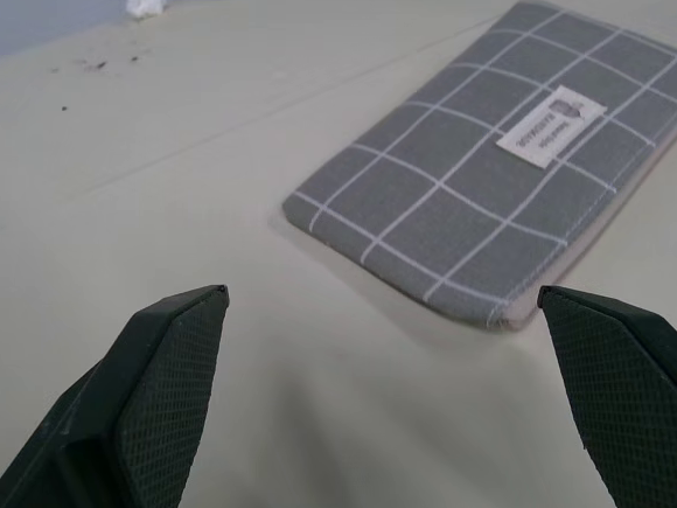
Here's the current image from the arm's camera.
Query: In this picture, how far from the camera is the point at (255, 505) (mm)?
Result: 122 mm.
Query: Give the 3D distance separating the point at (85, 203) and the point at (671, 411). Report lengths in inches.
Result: 10.6 in.
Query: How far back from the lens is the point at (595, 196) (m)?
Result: 0.181 m.
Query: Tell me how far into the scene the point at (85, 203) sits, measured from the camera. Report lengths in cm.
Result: 25.1 cm.
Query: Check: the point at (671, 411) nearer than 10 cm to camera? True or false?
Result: True.
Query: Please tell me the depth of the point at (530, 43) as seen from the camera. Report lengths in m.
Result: 0.259 m.
